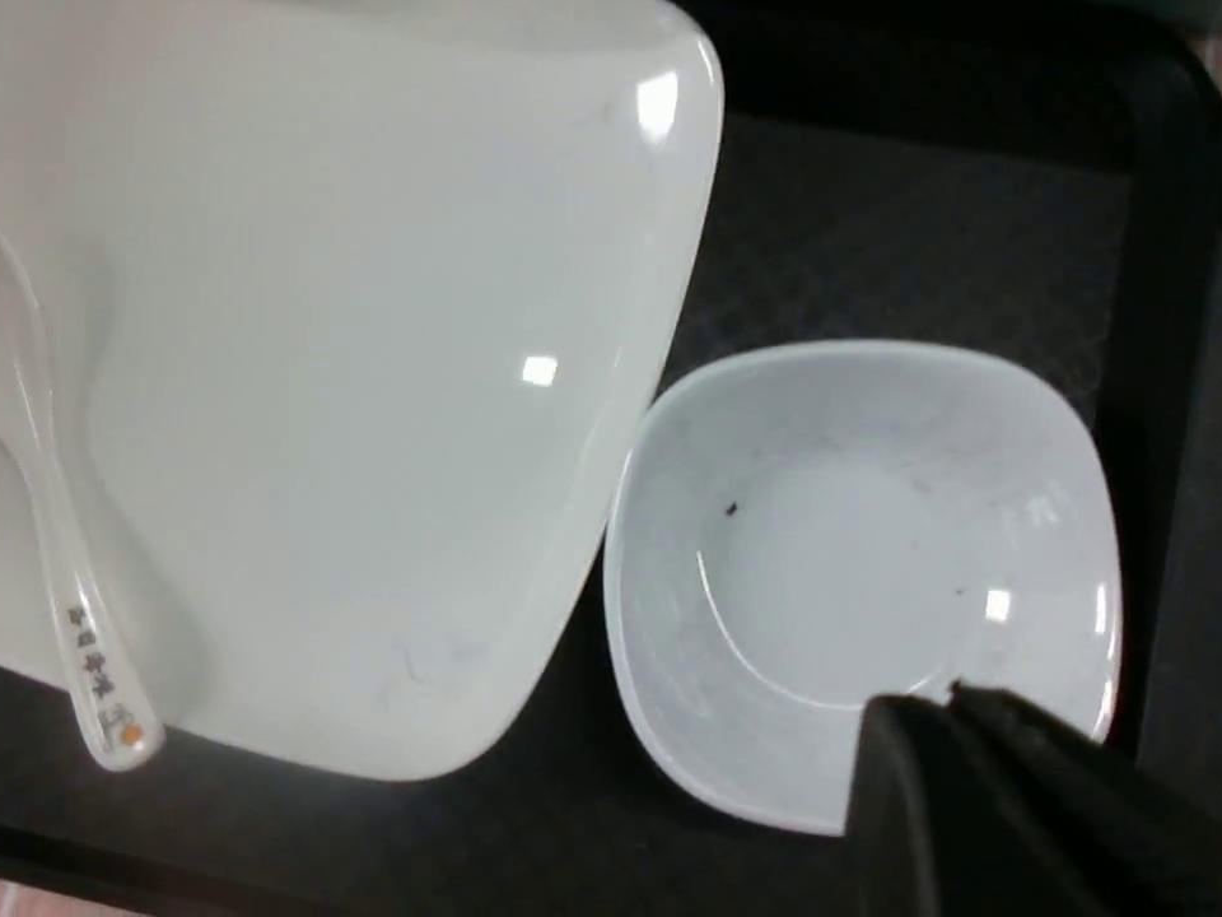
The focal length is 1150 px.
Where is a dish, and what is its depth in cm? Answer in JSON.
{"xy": [849, 561], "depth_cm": 32.3}
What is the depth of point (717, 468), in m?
0.320
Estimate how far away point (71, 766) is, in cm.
33.0
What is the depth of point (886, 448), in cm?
32.0
